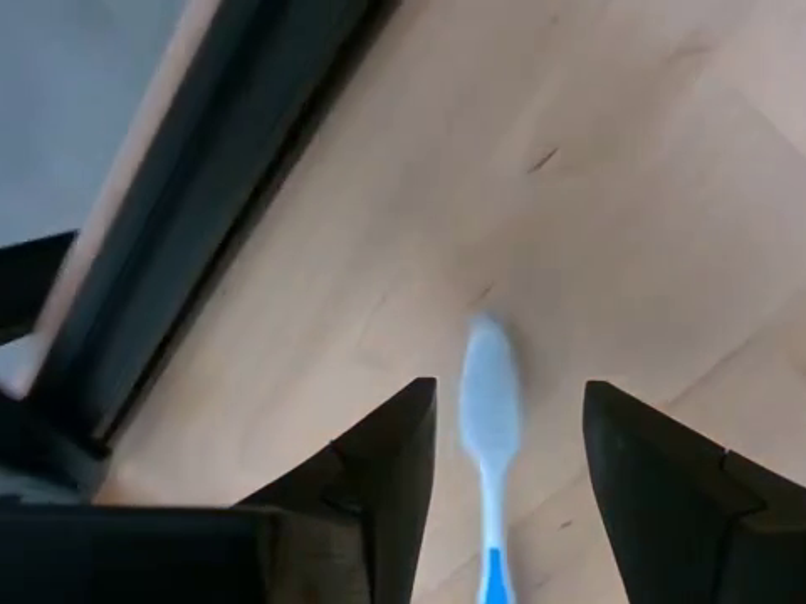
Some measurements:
Operator: L/R offset to the blue toothbrush located at <489, 440> from the tips (mm)?
Robot: Left by 3 millimeters
Operator: Quick check: fingertips to the blue toothbrush located at <489, 440>, along the approach axis, how far (mm)?
Robot: 14 millimeters
Operator: To aim straight at the blue toothbrush located at <489, 440>, how far up or down in the gripper's own frame should the gripper travel (mm)?
Robot: Down by 18 millimeters
